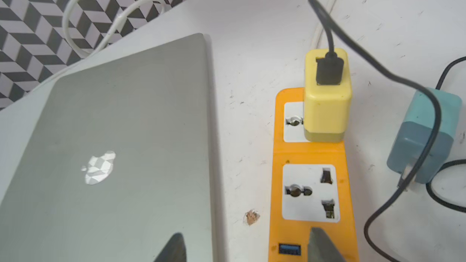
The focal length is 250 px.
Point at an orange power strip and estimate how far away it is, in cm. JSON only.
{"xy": [308, 165], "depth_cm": 16.3}
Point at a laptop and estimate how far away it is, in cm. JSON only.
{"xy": [108, 188], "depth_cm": 22.3}
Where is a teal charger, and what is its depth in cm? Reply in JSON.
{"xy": [413, 134], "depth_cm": 15.3}
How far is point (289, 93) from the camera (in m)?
0.20
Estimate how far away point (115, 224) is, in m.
0.20
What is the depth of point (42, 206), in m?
0.23
